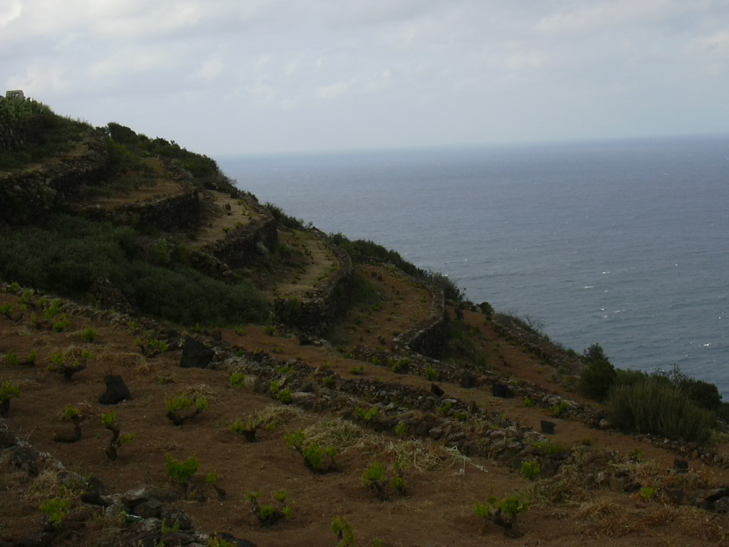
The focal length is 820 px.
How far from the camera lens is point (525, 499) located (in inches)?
295

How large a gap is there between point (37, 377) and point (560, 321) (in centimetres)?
4402

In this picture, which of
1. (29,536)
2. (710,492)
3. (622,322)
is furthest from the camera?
(622,322)

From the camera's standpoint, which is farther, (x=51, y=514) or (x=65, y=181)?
(x=65, y=181)

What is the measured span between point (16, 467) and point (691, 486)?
6.22 meters

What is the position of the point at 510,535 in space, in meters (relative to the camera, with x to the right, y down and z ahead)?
(1.20, 2.17, 6.81)

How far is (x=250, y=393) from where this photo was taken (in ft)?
35.7

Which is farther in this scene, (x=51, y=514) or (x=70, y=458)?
(x=70, y=458)

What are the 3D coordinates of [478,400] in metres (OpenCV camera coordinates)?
(1.89, 2.11, 13.70)

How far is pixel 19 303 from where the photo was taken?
47.5 feet

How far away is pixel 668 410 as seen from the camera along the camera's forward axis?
1214cm

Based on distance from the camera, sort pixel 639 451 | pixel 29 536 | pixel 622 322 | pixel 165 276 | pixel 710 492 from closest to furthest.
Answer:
pixel 29 536
pixel 710 492
pixel 639 451
pixel 165 276
pixel 622 322

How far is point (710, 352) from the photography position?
42.6 meters

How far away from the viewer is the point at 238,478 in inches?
310

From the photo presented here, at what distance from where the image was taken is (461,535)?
22.2 feet

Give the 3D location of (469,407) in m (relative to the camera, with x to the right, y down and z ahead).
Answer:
(1.47, 1.86, 11.52)

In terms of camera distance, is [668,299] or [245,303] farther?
[668,299]

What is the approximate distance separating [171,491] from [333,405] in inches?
135

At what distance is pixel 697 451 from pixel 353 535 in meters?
6.27

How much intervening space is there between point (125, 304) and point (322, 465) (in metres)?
11.1

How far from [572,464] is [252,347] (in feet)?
32.6

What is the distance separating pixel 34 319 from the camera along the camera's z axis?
522 inches

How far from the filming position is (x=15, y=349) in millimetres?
11852
